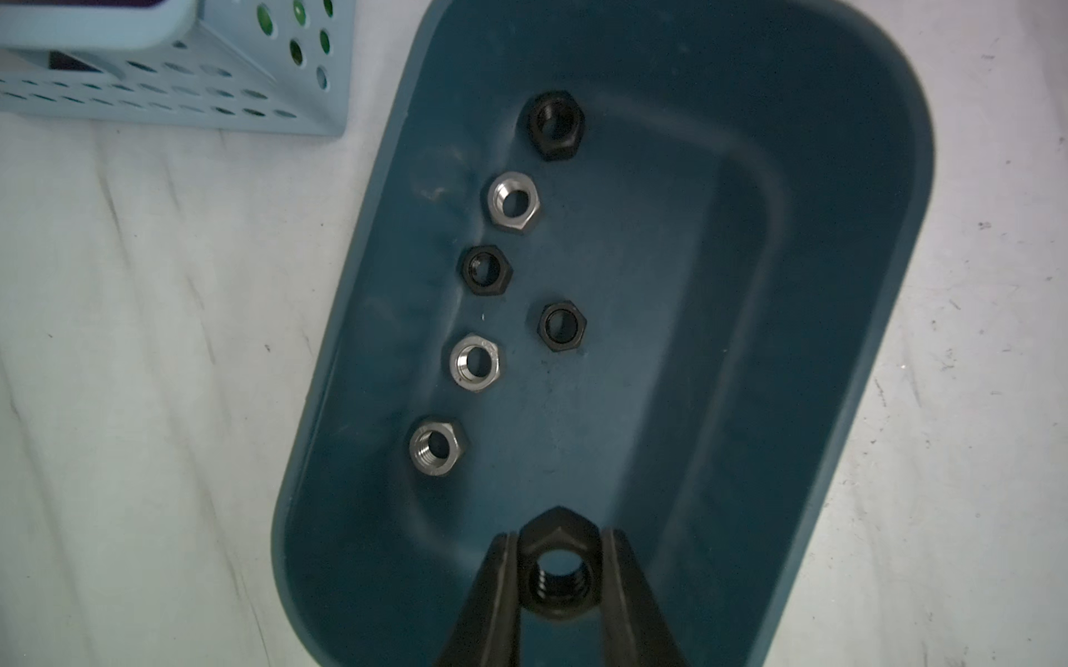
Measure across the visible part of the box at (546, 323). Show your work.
True size ≈ 16.7 cm
Opposite edges: (344, 264), (855, 415)
Size in the image = √((855 − 344)² + (415 − 264)²) = 533 px
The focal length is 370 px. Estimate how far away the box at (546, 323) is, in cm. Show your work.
Depth = focal length × true size ÷ size in the image = 370 × 16.7 ÷ 533 = 11.6 cm
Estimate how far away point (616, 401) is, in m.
0.175
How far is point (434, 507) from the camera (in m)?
0.182
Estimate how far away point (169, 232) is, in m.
0.186
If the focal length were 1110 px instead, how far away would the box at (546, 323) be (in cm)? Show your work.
Depth = focal length × true size ÷ size in the image = 1110 × 16.7 ÷ 533 = 34.8 cm
